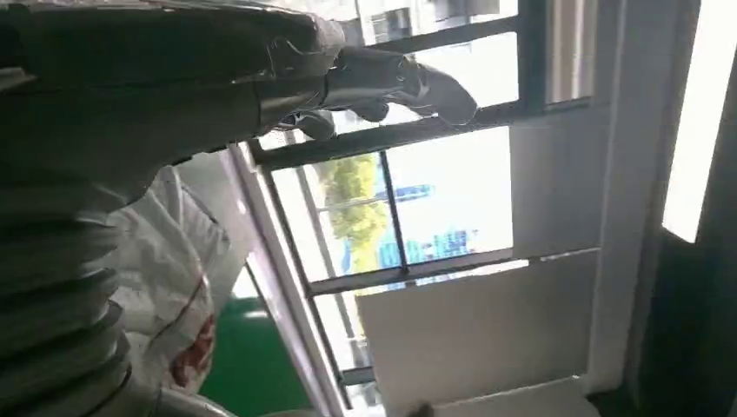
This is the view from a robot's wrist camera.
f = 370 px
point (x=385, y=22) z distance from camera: 221 centimeters
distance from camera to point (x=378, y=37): 224 centimeters
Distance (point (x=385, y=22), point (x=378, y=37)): 10 centimeters
